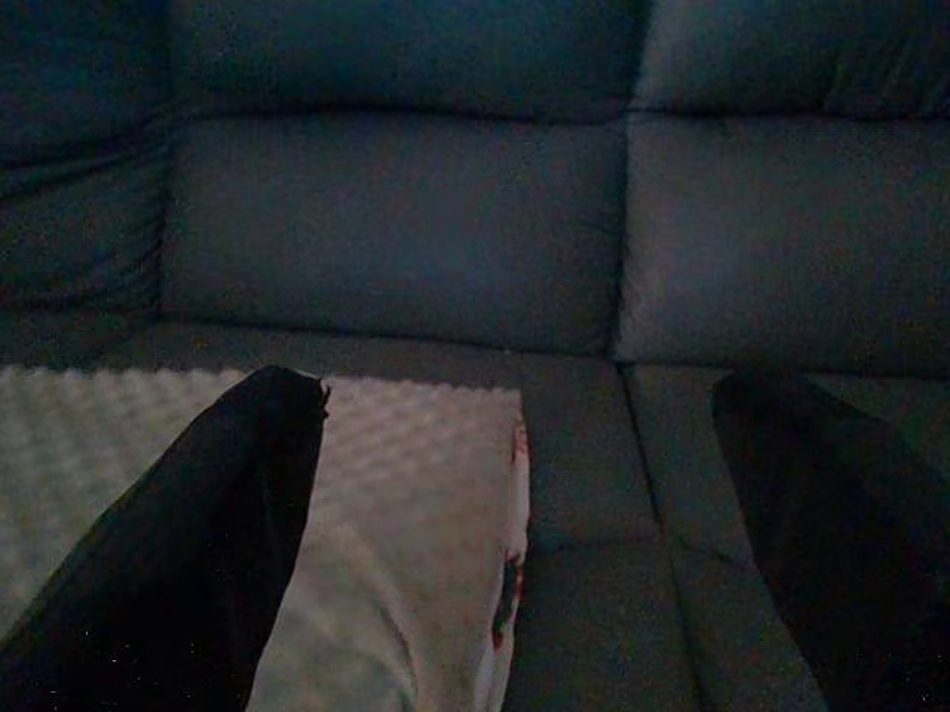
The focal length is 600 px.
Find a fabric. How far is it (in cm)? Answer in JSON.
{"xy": [423, 226], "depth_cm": 62.0}
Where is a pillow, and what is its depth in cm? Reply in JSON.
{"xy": [846, 511], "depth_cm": 6.8}
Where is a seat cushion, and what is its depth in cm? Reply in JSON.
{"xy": [588, 485], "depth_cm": 42.9}
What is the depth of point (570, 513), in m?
0.40
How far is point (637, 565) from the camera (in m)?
0.37
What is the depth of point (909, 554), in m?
0.06
